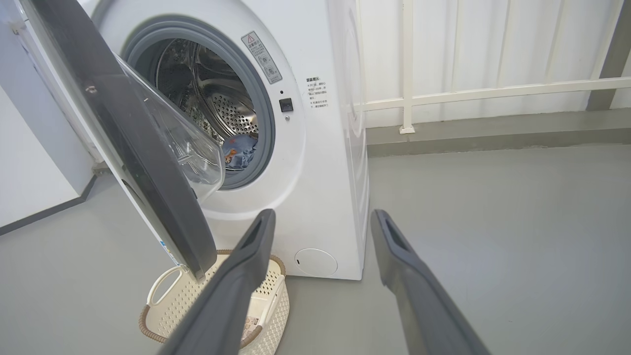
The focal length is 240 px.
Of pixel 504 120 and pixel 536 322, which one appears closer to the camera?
pixel 536 322

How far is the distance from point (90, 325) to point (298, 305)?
1.918 ft

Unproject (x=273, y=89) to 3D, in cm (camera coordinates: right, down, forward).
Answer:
(-6.7, -14.2, 40.1)

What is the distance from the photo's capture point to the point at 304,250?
56.1 cm

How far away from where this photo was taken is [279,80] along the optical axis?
39.0 centimetres

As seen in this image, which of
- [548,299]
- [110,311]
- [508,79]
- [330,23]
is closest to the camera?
[330,23]

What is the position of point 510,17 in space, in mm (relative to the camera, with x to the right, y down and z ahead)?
(753, -606, 888)

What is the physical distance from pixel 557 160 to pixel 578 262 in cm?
55.3

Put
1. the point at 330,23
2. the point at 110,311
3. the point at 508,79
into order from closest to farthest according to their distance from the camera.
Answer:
1. the point at 330,23
2. the point at 110,311
3. the point at 508,79

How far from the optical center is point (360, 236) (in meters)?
0.533

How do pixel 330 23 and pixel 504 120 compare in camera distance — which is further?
pixel 504 120

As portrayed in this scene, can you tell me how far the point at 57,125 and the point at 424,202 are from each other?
1.964m

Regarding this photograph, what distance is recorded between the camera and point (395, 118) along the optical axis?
1.181 m

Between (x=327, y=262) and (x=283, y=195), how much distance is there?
0.195 m

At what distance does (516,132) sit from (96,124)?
130.3 centimetres

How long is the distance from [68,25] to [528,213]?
992mm

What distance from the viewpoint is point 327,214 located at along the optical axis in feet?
1.605

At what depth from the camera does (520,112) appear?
1.092 m

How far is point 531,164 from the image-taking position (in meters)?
0.898

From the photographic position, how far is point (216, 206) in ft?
1.885

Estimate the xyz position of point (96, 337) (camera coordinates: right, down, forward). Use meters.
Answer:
(-0.561, 0.419, 0.590)

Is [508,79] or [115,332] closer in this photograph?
[115,332]

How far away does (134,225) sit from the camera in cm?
104.9
